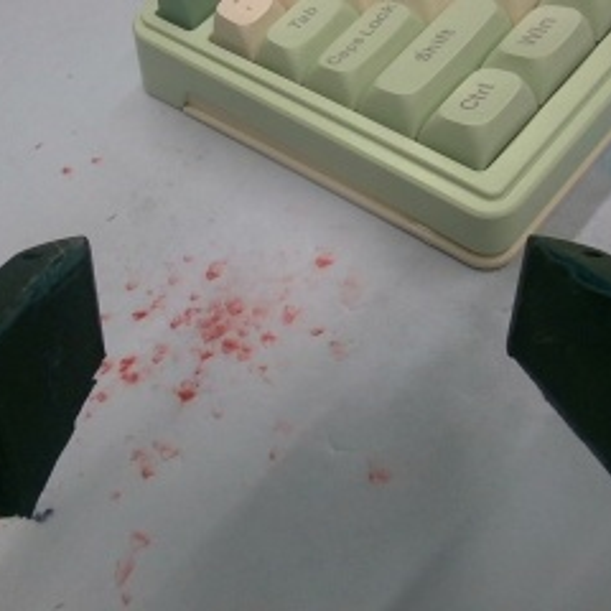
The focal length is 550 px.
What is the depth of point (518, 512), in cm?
10.8
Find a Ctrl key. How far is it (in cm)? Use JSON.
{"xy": [490, 108], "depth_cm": 12.1}
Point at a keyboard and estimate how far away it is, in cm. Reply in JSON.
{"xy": [444, 108], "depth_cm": 12.5}
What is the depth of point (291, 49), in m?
0.15
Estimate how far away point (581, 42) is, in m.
0.13
